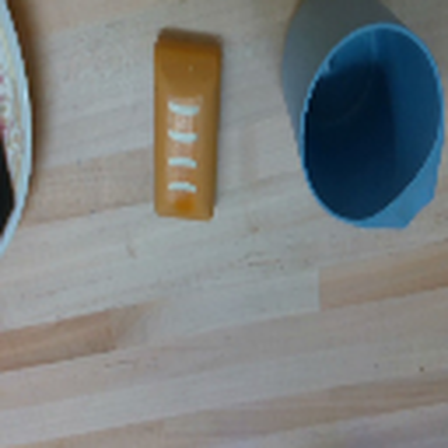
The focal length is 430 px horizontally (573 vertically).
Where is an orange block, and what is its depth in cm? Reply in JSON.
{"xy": [187, 124], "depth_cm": 29.6}
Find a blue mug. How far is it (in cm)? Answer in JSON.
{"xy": [365, 127], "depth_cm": 29.6}
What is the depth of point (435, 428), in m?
0.416
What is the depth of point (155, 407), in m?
0.407
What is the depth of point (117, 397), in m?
0.403
